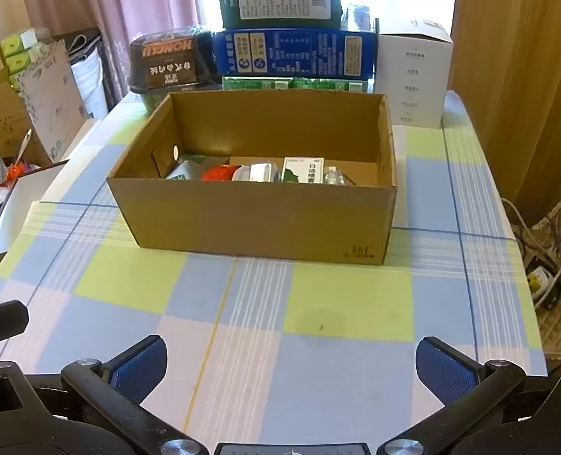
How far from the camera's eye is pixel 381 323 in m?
0.412

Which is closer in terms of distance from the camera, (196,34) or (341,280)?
(341,280)

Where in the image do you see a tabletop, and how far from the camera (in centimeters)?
(344, 303), 43.4 centimeters

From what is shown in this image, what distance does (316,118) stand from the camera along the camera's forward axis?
0.564m

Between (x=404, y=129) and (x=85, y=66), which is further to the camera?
(x=85, y=66)

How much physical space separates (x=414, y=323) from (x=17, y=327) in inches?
15.22

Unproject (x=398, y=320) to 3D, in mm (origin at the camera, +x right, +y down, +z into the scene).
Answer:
(135, 105, 413)

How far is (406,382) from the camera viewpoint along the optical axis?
358 millimetres

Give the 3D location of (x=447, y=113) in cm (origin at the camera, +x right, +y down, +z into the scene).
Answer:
(34.6, -24.2, 71.9)

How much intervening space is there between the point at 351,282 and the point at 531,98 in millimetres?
719

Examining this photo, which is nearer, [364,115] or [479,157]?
[364,115]

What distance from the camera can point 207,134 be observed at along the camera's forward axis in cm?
61.4

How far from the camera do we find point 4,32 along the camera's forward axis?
4.842 ft

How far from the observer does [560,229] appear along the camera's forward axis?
84.8 centimetres

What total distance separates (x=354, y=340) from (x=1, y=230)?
0.974 m

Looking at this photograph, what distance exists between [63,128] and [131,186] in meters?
1.189

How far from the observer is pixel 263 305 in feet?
1.448

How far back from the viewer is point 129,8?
57.63 inches
